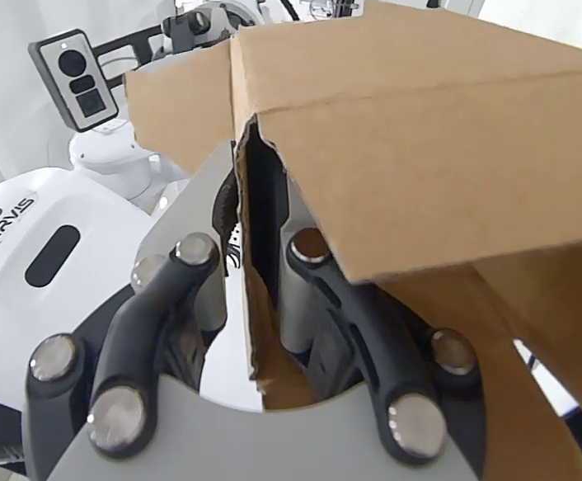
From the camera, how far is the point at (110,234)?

16.2 inches.

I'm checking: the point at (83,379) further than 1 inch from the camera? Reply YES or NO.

YES.

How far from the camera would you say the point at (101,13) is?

167.9 inches.

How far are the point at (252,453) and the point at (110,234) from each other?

15.6 inches.

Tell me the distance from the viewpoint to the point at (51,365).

2.8 inches.

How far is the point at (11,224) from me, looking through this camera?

14.1 inches.

